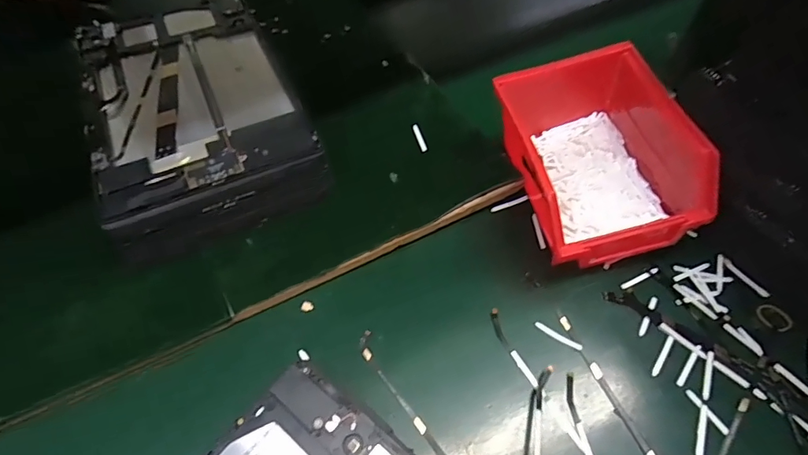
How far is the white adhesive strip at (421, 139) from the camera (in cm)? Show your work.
Edge pixels: (413, 124), (425, 152)
Real size ≈ 2.6 cm
Size in pixels = √((425 - 413)² + (152 - 124)²) = 30 px
Focal length ≈ 460 px
Depth = focal length · real size / size in pixels = 460 · 2.6 / 30 = 39.9 cm
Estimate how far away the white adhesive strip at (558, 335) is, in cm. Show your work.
Edge pixels: (534, 323), (582, 349)
Real size ≈ 3.5 cm
Size in pixels = √((582 - 534)² + (349 - 323)²) = 55 px
Depth = focal length · real size / size in pixels = 460 · 3.5 / 55 = 29.3 cm
